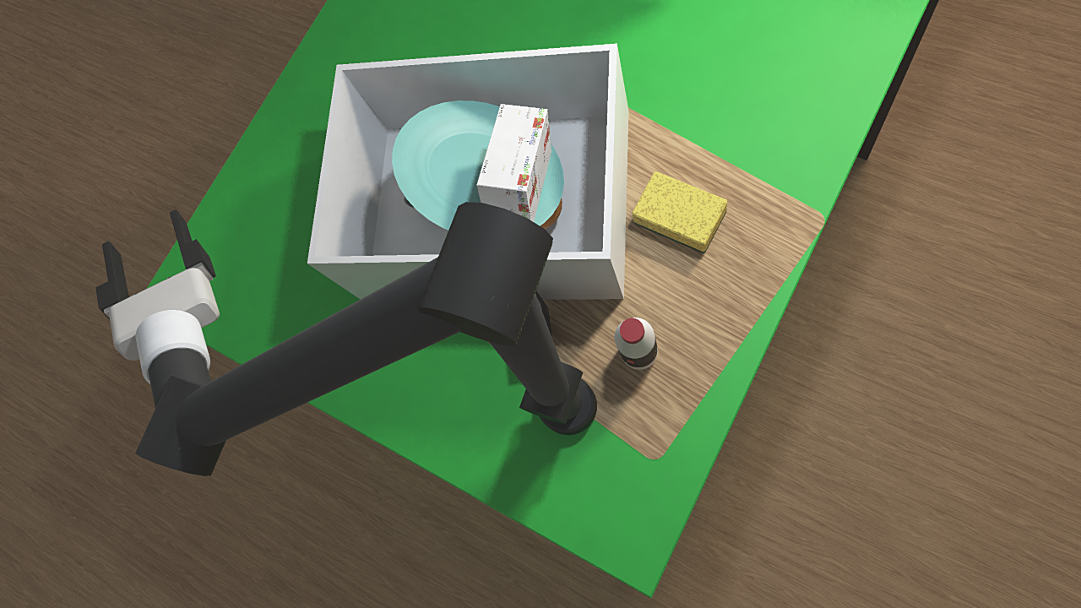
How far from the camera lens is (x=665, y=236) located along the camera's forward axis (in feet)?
3.524

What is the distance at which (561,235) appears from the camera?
43.71 inches

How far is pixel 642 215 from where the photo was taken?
1.056 metres

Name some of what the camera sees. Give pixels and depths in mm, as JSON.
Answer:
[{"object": "bottle", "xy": [636, 343], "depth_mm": 933}, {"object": "box", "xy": [516, 160], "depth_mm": 926}]

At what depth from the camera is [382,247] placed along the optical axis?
1165 millimetres

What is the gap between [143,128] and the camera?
2531 mm

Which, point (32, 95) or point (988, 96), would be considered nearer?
point (988, 96)

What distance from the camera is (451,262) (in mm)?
417

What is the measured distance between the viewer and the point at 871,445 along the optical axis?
179.8 cm

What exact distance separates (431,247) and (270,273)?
27.1cm

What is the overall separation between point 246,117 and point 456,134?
5.485 ft

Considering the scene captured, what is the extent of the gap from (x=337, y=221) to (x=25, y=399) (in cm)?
186.4

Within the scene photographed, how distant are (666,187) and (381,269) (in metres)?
0.412

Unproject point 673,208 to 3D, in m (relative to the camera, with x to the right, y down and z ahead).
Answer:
(0.186, -0.134, 1.050)

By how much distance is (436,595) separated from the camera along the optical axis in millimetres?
1904

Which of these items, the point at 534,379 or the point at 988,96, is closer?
the point at 534,379

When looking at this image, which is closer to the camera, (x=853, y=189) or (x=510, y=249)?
(x=510, y=249)

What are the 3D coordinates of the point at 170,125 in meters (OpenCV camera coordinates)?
(-1.237, -0.597, 2.511)
